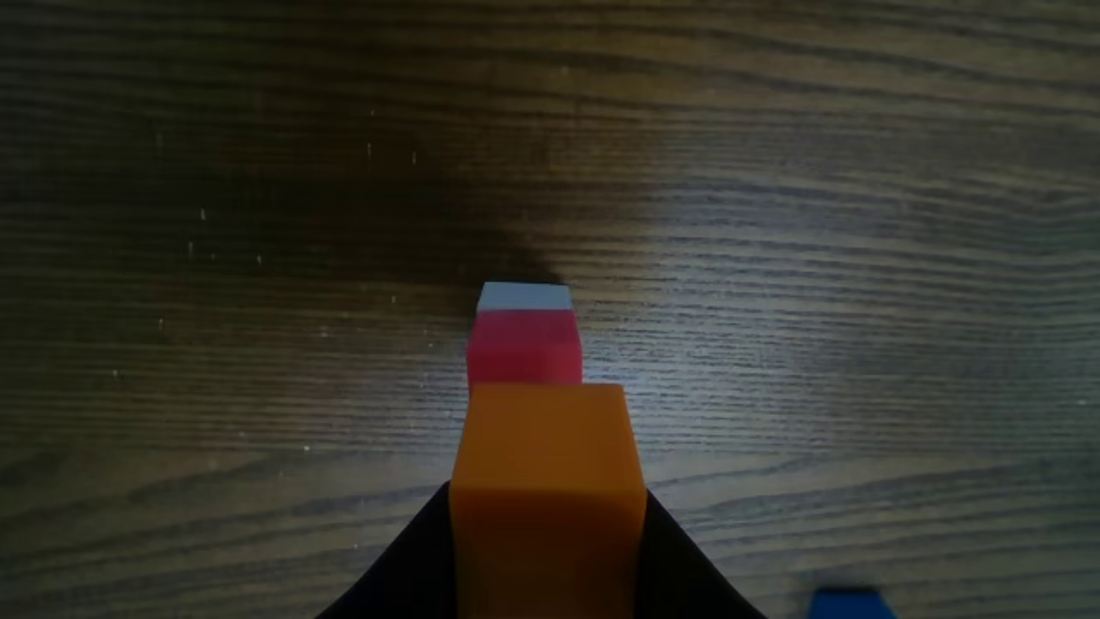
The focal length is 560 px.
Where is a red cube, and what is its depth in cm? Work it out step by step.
Pixel: (526, 353)
Endpoints: (468, 348), (581, 348)
Size in pixels = 581 − 468 = 113 px
Actual size ≈ 2.5 cm
Depth = focal length × actual size / size in pixels = 560 × 2.5 / 113 = 12.4 cm
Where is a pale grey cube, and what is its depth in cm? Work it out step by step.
Pixel: (526, 296)
Endpoints: (479, 298), (569, 294)
Size in pixels = √((569 − 479)² + (298 − 294)²) = 90 px
Actual size ≈ 2.6 cm
Depth = focal length × actual size / size in pixels = 560 × 2.6 / 90 = 16.2 cm
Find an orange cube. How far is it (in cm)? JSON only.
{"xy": [545, 490], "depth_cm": 7.6}
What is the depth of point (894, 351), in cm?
18.1
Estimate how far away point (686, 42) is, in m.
0.155
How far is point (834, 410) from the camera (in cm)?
18.6
